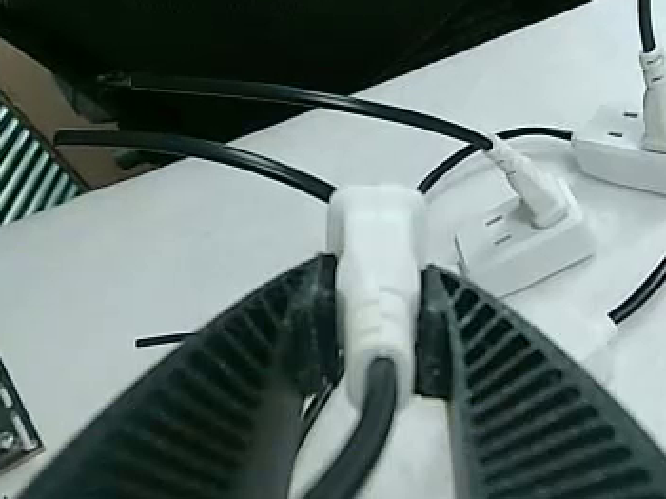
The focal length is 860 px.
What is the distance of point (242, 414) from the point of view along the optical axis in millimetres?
104

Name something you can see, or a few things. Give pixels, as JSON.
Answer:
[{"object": "white plug", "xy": [377, 219]}]

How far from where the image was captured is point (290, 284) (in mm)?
128

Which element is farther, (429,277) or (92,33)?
(92,33)

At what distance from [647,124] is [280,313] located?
0.760 feet

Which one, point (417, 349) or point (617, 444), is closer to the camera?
point (617, 444)

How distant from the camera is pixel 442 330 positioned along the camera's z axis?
0.396 feet

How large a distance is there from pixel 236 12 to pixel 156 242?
0.730 ft

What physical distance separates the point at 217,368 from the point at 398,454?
0.683ft

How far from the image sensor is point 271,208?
450 mm

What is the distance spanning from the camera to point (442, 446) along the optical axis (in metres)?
0.299

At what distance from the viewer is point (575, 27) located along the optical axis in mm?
431

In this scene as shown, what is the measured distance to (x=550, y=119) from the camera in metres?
0.391

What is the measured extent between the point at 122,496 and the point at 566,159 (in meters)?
0.307

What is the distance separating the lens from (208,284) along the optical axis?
430 millimetres

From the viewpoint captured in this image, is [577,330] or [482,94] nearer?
[577,330]

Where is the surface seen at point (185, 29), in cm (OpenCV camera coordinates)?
(-11.1, -16.4, 64.0)

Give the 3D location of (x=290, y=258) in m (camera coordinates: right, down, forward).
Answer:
(-0.020, 0.004, 0.412)
